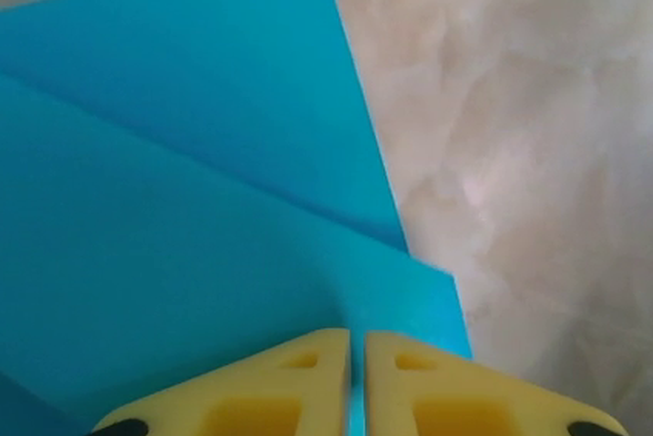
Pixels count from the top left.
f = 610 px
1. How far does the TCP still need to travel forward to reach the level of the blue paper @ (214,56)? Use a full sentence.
Projected onto the approach axis, the distance from the fingertips to the blue paper @ (214,56) comes to 1.6 centimetres.
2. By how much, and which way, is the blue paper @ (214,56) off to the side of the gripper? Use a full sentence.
The arm's lateral step to align the jaws with the blue paper @ (214,56) is 2.1 centimetres to the left.
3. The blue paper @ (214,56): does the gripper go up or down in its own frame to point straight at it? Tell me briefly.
Move the gripper up.
